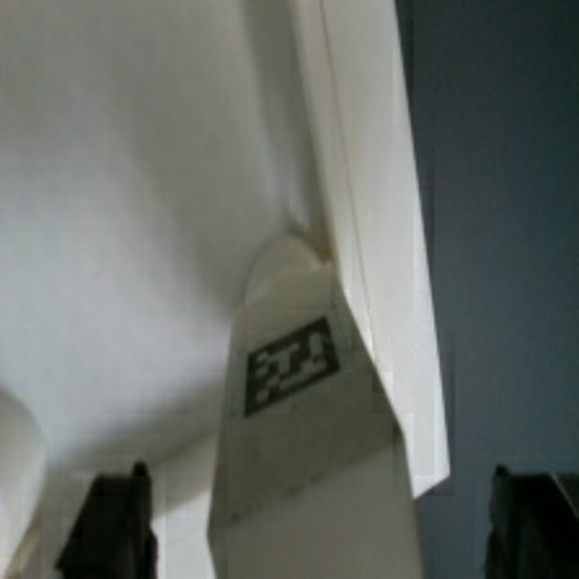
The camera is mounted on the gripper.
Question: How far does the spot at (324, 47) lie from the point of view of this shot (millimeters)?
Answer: 118

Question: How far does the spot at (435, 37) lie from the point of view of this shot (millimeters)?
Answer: 148

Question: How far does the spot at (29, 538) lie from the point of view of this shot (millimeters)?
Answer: 155

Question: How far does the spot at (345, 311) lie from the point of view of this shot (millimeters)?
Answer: 95

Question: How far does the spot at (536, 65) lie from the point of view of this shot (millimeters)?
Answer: 154

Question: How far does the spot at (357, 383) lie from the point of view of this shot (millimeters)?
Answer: 79

